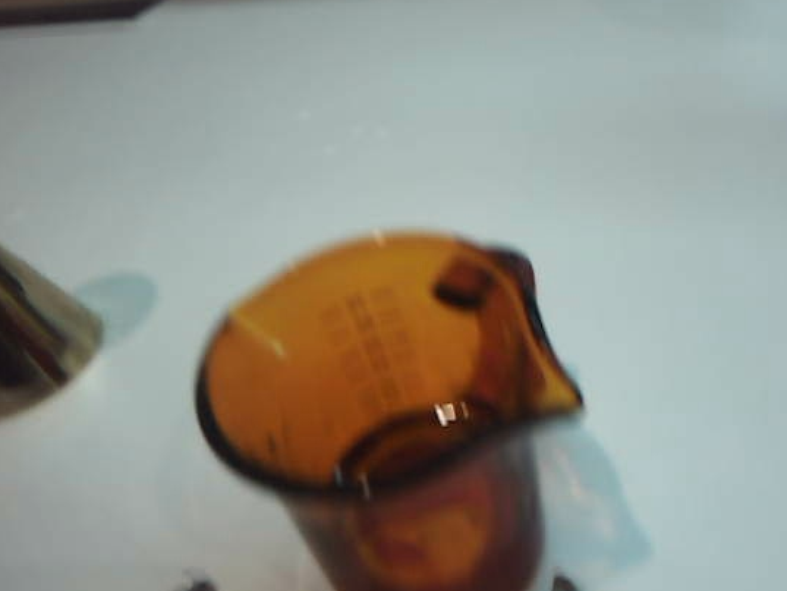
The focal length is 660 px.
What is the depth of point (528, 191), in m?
0.252
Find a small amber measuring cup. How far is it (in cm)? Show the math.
Position in the image: (375, 383)
Endpoints: (294, 266), (539, 553)
Size in the image = √((539 - 294)² + (553 - 266)²) = 377 px
Physical size ≈ 8.0 cm
Depth = focal length · physical size / size in the image = 660 · 8.0 / 377 = 14.0 cm
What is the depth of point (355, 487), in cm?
9.5
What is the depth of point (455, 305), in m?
0.142
